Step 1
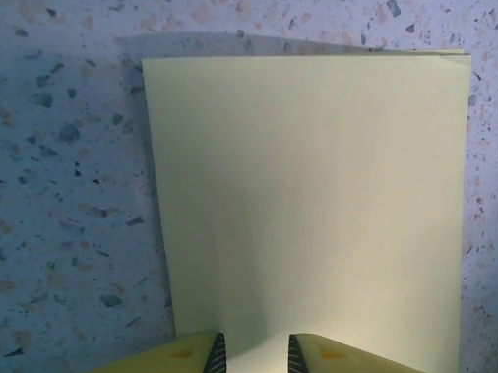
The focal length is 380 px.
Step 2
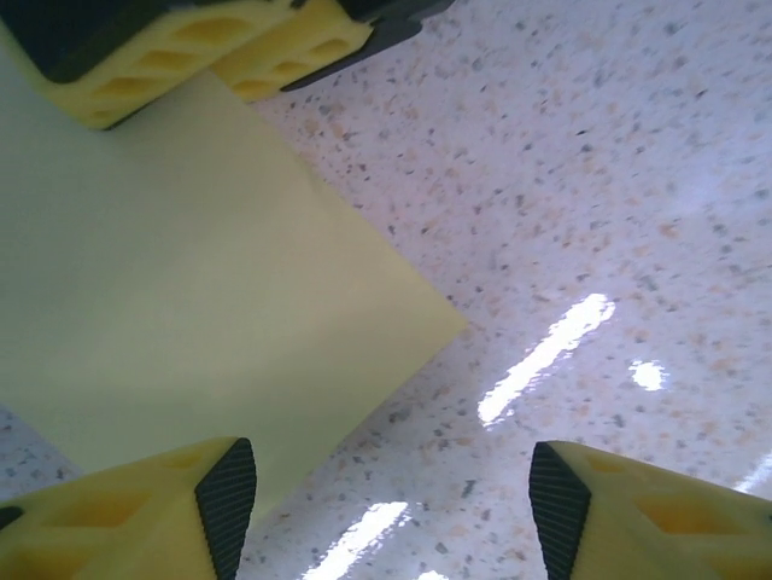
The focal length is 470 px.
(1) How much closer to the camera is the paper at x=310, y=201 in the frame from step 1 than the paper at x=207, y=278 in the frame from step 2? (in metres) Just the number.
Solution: 0.028
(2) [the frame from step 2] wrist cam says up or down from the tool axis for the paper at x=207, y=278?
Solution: up
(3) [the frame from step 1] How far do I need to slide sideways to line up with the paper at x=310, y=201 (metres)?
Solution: 0.013 to the right
